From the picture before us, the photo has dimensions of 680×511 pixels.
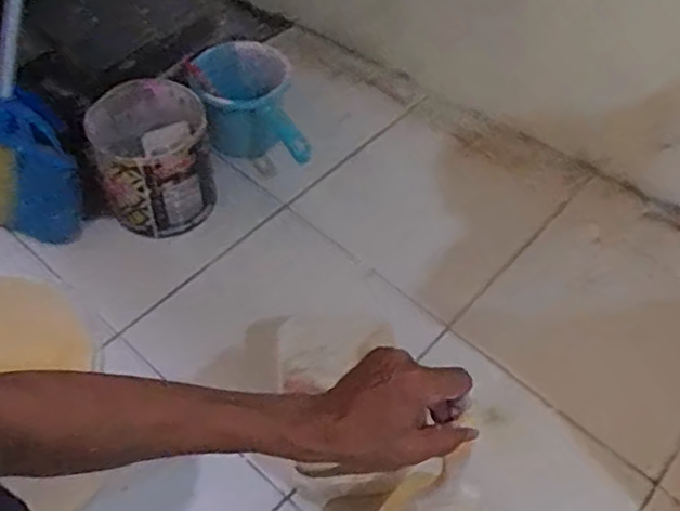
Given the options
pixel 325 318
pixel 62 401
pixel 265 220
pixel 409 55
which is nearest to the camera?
pixel 62 401

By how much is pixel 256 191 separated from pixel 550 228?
0.42 meters

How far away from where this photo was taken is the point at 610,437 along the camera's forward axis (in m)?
0.80

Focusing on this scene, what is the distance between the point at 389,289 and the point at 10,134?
0.53 meters

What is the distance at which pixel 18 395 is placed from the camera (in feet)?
1.48

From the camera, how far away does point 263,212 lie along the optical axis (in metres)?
0.96

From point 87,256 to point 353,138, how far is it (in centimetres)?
42.2

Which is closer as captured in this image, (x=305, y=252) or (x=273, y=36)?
(x=305, y=252)

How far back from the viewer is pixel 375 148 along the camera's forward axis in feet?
3.48

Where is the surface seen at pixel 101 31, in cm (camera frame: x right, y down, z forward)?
(-43.9, -41.2, 127.7)

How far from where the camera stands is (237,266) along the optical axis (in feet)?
2.97

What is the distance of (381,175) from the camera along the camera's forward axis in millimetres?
1034

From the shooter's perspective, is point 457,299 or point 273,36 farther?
point 273,36

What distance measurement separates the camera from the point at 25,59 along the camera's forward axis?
3.552 feet

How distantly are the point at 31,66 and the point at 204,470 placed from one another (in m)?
0.72

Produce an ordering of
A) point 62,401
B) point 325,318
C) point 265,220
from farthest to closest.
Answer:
1. point 265,220
2. point 325,318
3. point 62,401

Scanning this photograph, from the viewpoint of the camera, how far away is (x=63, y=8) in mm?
1230

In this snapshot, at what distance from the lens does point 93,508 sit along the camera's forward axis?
2.305 feet

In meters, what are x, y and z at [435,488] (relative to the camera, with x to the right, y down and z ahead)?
(0.082, 0.199, 0.591)

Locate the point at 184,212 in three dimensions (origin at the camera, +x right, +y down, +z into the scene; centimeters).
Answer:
(-20.4, -5.6, 90.9)

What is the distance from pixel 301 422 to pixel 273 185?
1.815ft

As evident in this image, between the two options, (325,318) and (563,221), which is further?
(563,221)

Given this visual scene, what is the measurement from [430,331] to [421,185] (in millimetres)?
265
